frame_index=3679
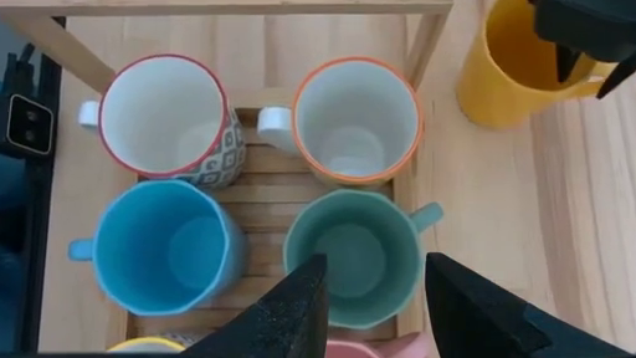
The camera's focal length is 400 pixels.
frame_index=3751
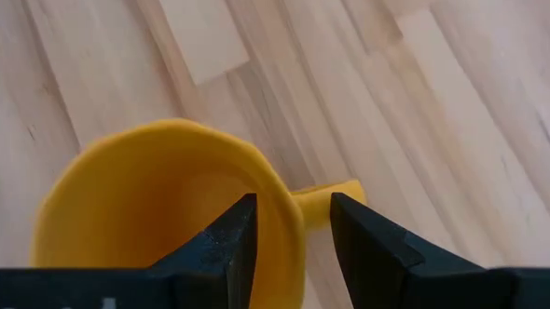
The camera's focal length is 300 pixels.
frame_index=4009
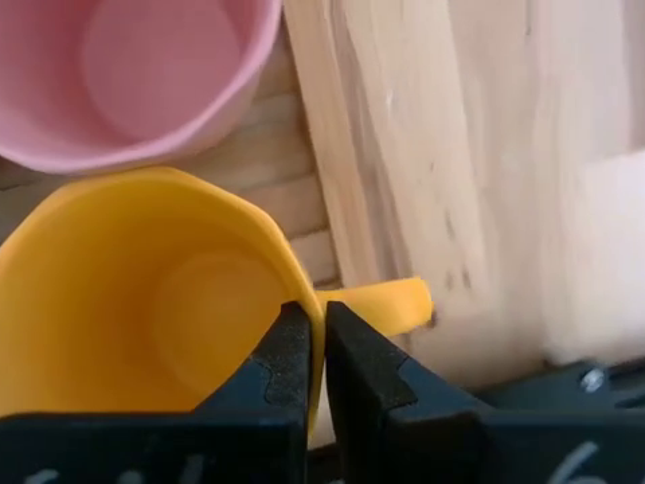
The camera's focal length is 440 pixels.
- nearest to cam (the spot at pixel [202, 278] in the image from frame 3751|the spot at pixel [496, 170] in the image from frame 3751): The spot at pixel [202, 278] in the image from frame 3751
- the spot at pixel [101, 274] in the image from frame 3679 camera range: 26.0 centimeters
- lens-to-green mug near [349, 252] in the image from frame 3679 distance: 34.6 centimeters
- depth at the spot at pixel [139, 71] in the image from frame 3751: 21.2 centimeters
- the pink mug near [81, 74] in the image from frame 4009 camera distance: 16.9 centimeters
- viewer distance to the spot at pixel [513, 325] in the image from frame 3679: 6.4 centimeters
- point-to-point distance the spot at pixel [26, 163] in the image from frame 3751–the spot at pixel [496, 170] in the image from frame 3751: 31.4 centimeters
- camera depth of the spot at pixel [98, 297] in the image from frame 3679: 35.8 centimeters
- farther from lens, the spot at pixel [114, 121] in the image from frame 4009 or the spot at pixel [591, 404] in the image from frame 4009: The spot at pixel [591, 404] in the image from frame 4009
